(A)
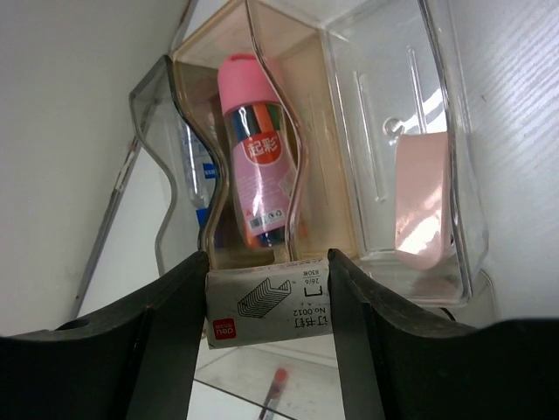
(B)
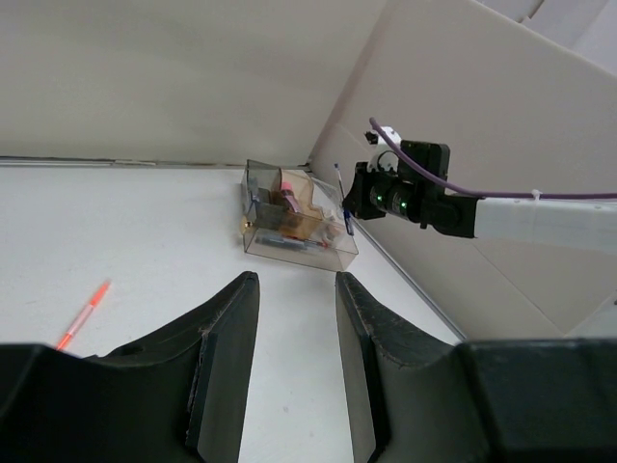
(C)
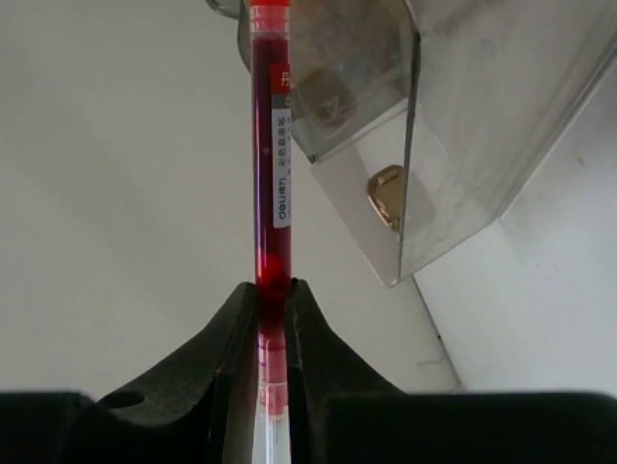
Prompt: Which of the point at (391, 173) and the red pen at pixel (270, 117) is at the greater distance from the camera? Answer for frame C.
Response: point at (391, 173)

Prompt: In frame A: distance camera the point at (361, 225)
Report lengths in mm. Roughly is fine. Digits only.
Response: 218

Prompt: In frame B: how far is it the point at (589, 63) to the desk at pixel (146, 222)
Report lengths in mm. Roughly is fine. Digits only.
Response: 821

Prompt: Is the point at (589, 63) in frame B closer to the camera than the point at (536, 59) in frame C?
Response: No

